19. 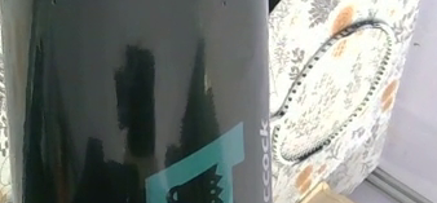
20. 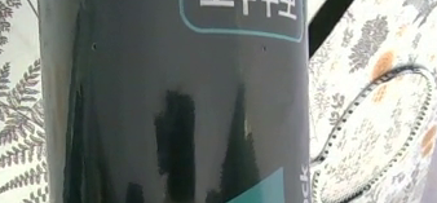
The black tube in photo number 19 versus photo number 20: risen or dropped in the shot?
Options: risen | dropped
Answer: risen
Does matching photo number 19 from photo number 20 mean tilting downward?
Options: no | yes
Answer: yes
